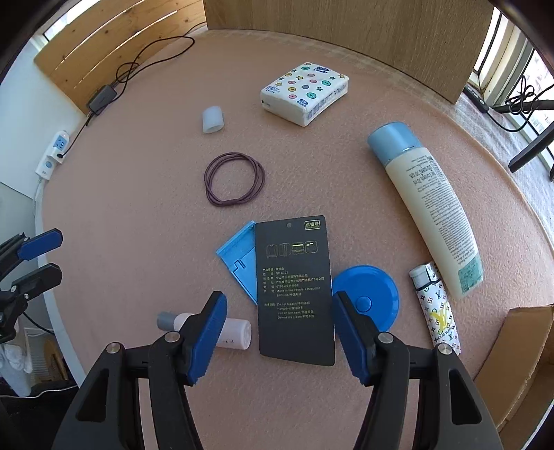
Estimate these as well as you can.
Prompt: Could you estimate how far the spot at (130,188) is from the camera?
Response: 7.5 inches.

Prompt: Need to know if the spot at (458,236) is further from the camera than the spot at (111,145). (Y/N)
Response: N.

Prompt: Estimate depth: the spot at (244,75).
Response: 8.3 inches.

Prompt: From where this photo was taken, how far away is the spot at (306,153)?
Response: 6.6 inches.

Prompt: For this image, determine the depth of the spot at (429,372).
Response: 2.2 inches.

